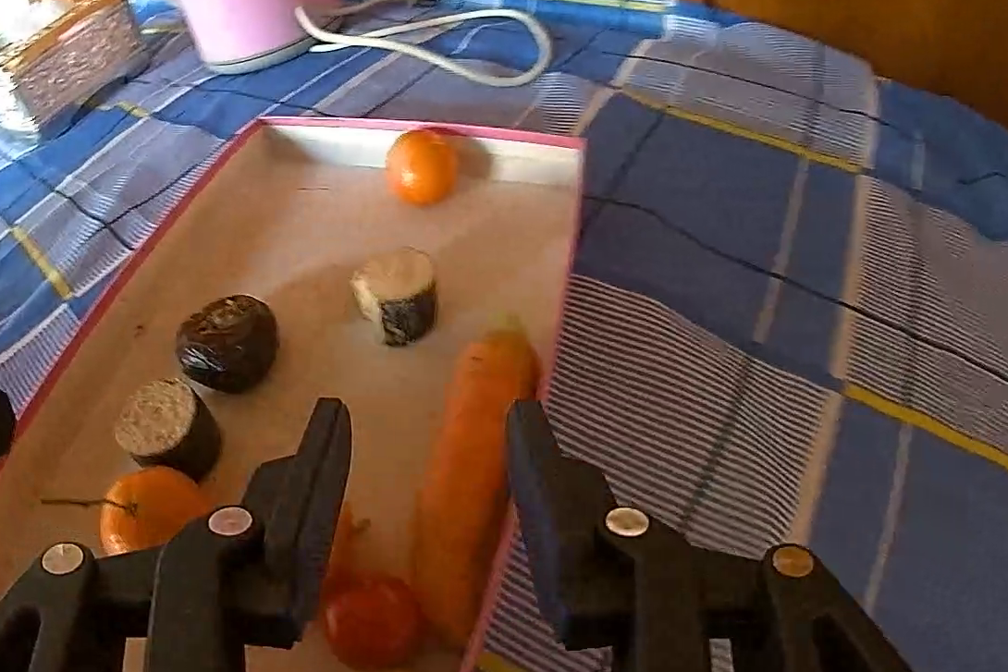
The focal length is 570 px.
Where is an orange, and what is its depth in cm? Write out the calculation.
Position in the image: (421, 164)
Endpoints: (421, 129), (421, 204)
Apparent span = 204 − 129 = 75 px
Physical span ≈ 3.7 cm
Depth = focal length × physical span / apparent span = 570 × 3.7 / 75 = 28.1 cm
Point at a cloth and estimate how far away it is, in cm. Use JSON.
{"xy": [853, 323], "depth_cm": 20.4}
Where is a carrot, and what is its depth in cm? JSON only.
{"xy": [462, 494], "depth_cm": 15.9}
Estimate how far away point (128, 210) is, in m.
0.334
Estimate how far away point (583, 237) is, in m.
0.260
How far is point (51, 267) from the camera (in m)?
0.307
